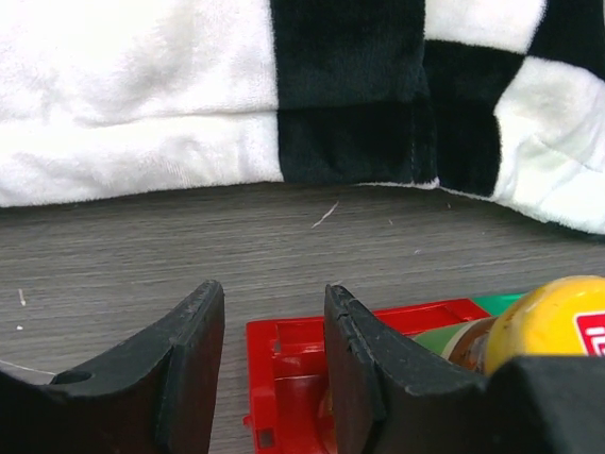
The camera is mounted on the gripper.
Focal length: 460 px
> Going by depth from the camera, is the point at x=187, y=379 the nearer one relative to the point at x=575, y=120? Write 1 for yes and 0 for no.
1
> Which is closer: the point at x=24, y=12, the point at x=98, y=330?
The point at x=24, y=12
> I'm wondering how far the point at x=517, y=77 is from the point at x=24, y=12. In cm, please.
21.5 centimetres
